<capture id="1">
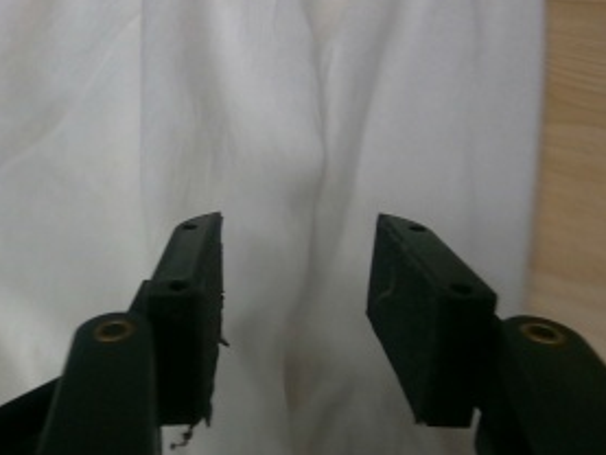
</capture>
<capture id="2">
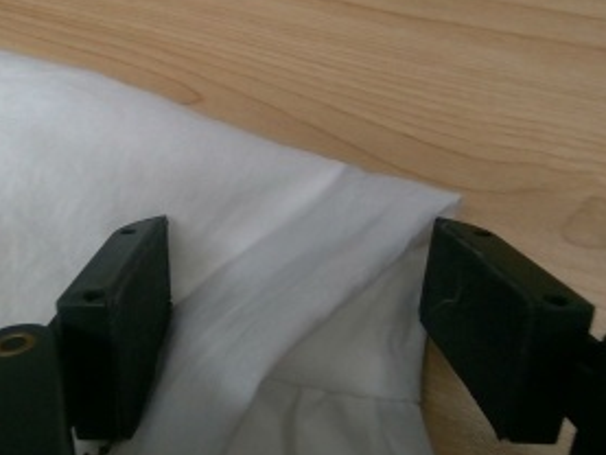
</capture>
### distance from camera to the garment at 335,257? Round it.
about 0.10 m

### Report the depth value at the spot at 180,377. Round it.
about 0.09 m

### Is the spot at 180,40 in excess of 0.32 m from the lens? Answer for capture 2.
no

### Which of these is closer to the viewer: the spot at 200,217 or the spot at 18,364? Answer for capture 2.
the spot at 18,364

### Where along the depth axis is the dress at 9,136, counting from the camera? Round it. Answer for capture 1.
about 0.19 m

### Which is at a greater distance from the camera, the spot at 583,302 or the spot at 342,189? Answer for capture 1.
the spot at 342,189

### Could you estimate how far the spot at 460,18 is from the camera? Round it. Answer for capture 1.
about 0.21 m

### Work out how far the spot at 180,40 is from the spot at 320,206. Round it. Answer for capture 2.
about 0.08 m

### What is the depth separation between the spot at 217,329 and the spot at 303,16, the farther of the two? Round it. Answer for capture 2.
about 0.06 m

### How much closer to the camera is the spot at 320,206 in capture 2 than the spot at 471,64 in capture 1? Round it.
0.10 m

